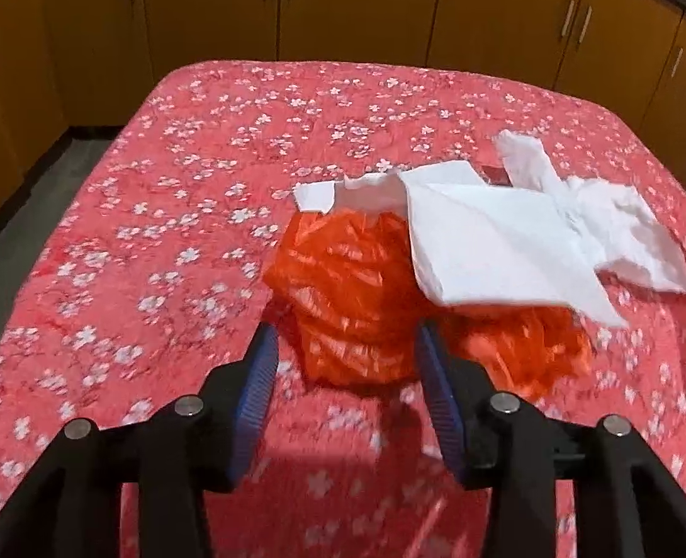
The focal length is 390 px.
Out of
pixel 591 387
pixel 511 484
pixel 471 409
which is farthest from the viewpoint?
pixel 591 387

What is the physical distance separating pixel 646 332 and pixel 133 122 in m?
0.40

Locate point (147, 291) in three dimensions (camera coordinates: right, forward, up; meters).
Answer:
(-0.095, 0.172, -0.008)

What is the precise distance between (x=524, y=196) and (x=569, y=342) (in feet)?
0.31

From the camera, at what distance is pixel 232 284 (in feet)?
0.59

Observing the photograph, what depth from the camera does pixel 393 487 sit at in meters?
0.13

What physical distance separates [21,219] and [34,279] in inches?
41.04

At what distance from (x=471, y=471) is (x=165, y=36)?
1.10m

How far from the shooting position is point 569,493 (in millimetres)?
124

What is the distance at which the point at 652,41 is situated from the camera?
677 millimetres

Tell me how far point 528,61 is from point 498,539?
107.5cm

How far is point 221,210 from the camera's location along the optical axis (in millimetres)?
213

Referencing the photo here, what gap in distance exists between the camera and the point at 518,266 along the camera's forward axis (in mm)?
108

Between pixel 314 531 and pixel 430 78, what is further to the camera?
pixel 430 78

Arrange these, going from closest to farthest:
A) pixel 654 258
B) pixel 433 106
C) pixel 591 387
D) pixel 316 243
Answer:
pixel 316 243 < pixel 591 387 < pixel 654 258 < pixel 433 106

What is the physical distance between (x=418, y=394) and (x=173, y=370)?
101 mm

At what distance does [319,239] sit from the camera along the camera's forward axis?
0.433 feet

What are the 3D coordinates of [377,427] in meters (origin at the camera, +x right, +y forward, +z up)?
(0.013, 0.143, -0.058)

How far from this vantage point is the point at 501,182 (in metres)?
0.25

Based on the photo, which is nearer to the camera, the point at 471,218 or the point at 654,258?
the point at 471,218

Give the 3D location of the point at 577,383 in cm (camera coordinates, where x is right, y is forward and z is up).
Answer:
(11.1, 15.7, -5.3)

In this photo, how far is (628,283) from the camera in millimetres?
199

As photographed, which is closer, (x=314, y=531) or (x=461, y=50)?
(x=314, y=531)
